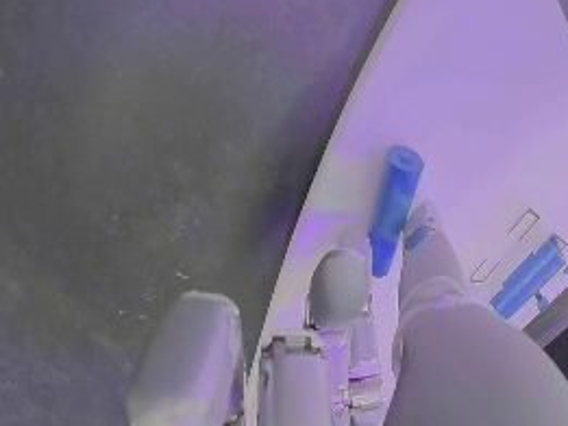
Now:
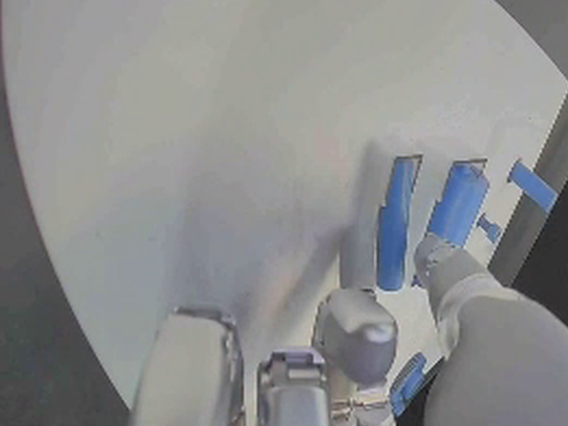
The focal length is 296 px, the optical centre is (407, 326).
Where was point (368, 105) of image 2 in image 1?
[526, 166]
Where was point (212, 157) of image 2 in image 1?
[456, 134]
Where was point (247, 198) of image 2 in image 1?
[452, 172]
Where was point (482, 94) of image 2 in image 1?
out of view
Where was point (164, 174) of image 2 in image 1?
[435, 121]
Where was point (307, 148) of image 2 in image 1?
[490, 168]
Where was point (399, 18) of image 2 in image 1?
[562, 126]
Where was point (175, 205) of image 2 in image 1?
[426, 143]
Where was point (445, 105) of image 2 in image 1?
[556, 191]
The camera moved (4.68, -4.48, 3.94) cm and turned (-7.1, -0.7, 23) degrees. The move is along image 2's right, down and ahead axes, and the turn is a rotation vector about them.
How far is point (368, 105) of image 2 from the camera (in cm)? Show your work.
Match in image 1: (526, 166)
Lens distortion: too large to triangulate
Estimated depth ≈ 10.0 cm
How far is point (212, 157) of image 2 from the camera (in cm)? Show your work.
Match in image 1: (456, 134)
Lens distortion: too large to triangulate
Estimated depth ≈ 6.7 cm
